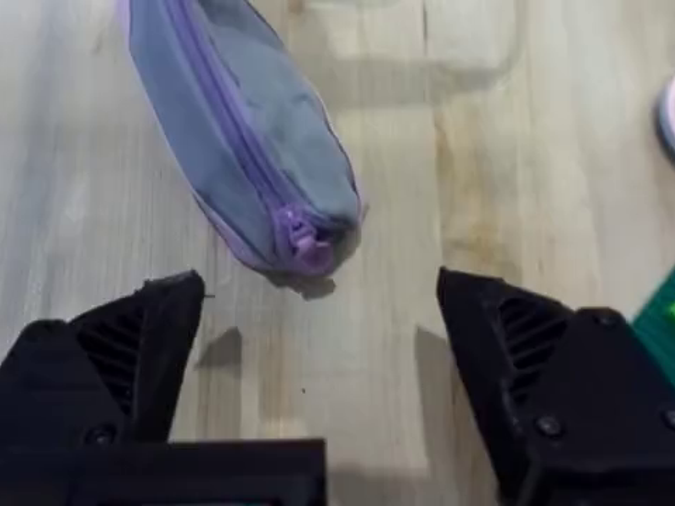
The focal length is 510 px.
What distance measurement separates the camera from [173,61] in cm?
22.5

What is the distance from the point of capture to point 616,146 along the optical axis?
32.4 cm

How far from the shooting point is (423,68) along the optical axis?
33.0 cm

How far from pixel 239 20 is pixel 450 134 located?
0.475 feet

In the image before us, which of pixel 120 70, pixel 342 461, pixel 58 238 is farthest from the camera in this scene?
pixel 120 70

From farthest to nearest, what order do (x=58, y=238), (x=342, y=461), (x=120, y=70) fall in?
(x=120, y=70)
(x=58, y=238)
(x=342, y=461)

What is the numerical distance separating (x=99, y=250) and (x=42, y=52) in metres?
0.14

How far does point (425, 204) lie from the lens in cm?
30.8

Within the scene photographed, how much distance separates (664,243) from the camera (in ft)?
1.02

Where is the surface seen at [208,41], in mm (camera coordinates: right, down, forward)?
(-55, -90, 216)

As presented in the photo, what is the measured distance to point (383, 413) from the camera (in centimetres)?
27.8

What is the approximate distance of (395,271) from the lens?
29.7 cm

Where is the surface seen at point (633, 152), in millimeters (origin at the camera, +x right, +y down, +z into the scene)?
(182, -62, 323)

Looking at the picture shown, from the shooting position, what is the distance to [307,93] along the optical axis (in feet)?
0.88

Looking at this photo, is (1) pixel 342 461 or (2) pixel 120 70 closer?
(1) pixel 342 461

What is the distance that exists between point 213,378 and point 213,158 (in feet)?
0.40

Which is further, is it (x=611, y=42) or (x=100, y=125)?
(x=611, y=42)

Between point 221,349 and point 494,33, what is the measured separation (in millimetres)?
264

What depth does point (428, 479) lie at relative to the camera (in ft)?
0.89

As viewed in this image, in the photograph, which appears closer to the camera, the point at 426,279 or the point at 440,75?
the point at 426,279

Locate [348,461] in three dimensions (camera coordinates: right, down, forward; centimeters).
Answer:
(0.5, 10.9, 27.1)

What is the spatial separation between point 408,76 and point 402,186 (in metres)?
0.07

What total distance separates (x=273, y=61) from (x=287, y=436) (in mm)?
193
